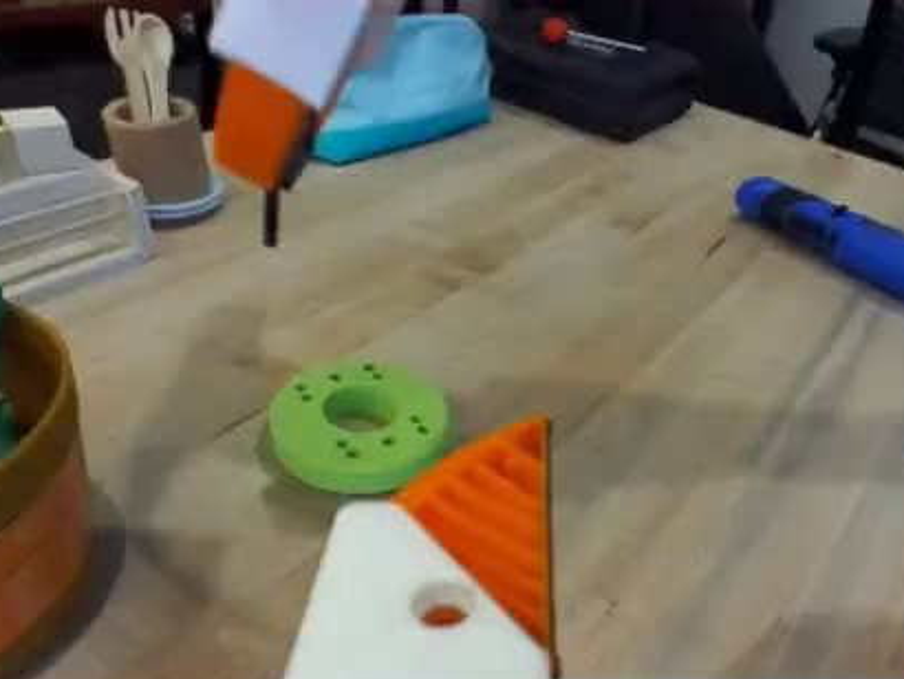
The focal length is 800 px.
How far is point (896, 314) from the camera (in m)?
0.60
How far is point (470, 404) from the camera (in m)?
0.45
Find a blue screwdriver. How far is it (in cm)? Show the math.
Position in the image: (858, 239)
Endpoints: (850, 274), (876, 221)
Apparent span = sqrt((876 - 850)**2 + (274 - 221)**2) = 59 px
Real span ~ 4.4 cm
Distance from the camera = focal length * real span / apparent span = 800 * 4.4 / 59 = 59.7 cm
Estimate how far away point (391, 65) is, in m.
0.69
